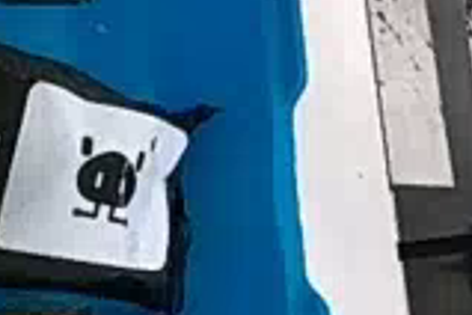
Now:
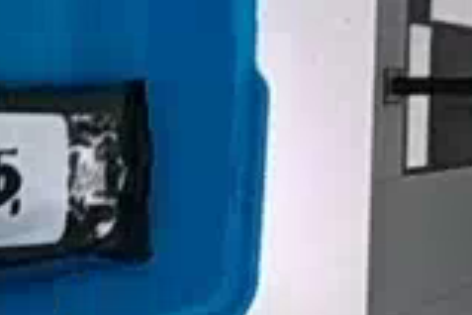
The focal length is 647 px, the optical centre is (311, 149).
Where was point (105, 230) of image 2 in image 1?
out of view
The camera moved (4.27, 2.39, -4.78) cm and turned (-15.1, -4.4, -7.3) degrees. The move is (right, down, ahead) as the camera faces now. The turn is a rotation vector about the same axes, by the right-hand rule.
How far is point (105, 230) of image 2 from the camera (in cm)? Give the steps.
Match in image 1: out of view, so can't triangulate
Depth: about 29.4 cm
